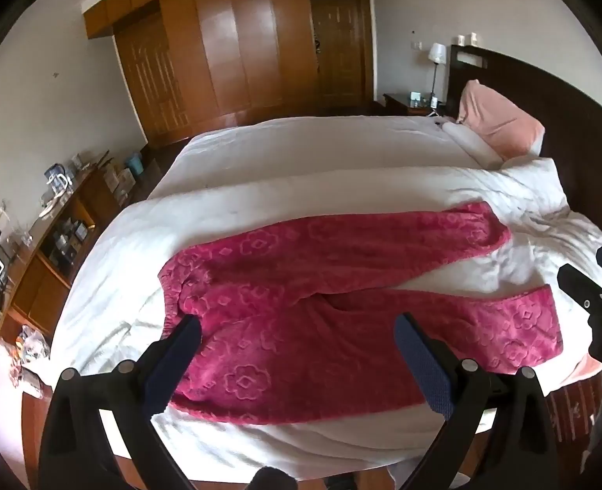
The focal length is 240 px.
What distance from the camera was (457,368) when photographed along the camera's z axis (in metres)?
0.065

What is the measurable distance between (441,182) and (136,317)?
0.976 meters

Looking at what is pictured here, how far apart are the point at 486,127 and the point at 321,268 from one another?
4.718 feet

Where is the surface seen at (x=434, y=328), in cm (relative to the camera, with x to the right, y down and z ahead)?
(26.3, 16.3, 40.3)

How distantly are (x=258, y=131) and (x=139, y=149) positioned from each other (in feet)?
8.993

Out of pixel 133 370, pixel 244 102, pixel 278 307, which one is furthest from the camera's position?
pixel 244 102

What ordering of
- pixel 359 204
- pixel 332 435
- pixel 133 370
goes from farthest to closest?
pixel 359 204
pixel 332 435
pixel 133 370

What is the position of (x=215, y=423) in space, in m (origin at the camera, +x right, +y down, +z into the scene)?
(-0.164, 0.342, 0.348)

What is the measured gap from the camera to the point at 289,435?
1.082 ft

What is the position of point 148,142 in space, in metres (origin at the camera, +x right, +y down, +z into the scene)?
(-2.439, -1.657, 3.067)

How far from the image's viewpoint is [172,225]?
628mm

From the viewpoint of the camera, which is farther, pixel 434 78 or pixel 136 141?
pixel 136 141

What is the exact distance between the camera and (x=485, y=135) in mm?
1044

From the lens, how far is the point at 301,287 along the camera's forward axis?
0.453 metres

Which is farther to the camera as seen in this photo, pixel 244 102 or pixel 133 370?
pixel 244 102

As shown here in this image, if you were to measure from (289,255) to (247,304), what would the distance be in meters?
0.145

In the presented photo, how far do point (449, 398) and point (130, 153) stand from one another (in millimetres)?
3896

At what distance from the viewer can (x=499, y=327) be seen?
1.215 ft

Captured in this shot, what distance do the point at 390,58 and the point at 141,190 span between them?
11.105 ft

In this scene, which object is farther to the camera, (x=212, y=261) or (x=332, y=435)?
(x=212, y=261)

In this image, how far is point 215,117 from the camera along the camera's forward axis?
250.7 cm

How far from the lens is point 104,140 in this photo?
2111 mm

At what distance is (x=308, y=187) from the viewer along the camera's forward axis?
2.197 feet
